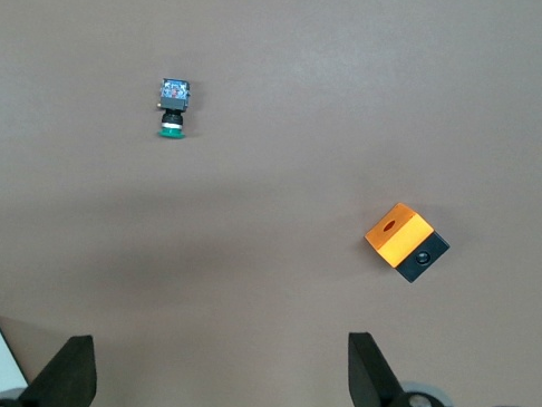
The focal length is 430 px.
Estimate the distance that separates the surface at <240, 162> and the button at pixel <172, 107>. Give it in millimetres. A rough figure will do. 122
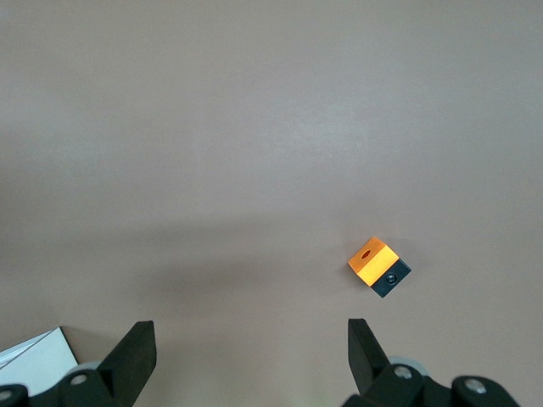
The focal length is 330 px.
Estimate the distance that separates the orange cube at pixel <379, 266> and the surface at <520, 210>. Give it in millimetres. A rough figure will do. 312
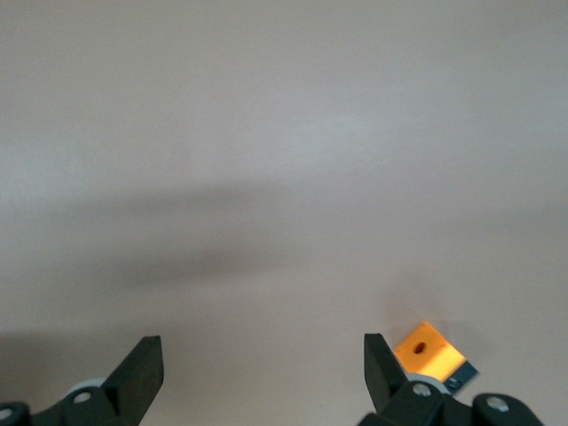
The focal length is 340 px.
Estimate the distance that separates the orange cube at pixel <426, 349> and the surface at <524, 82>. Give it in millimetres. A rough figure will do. 406
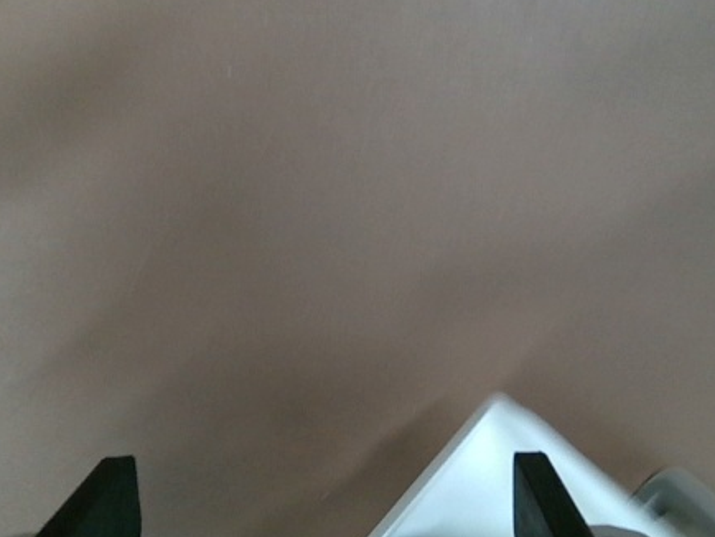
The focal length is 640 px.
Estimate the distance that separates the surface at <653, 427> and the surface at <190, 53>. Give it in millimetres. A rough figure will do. 278
